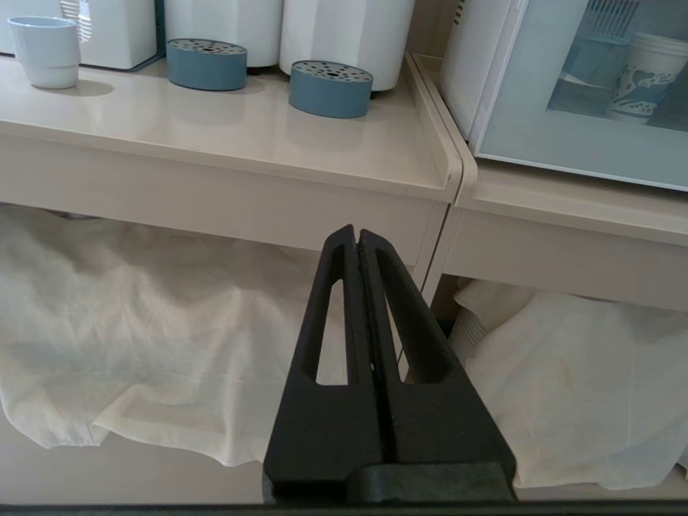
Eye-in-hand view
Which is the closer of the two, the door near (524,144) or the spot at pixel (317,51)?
The door near (524,144)
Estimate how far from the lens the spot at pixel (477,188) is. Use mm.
About 526mm
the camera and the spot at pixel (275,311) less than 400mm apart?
No
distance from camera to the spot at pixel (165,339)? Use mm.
About 759mm
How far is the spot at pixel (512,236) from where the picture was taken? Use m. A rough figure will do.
About 0.54m
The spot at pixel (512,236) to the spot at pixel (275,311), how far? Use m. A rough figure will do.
About 0.39m
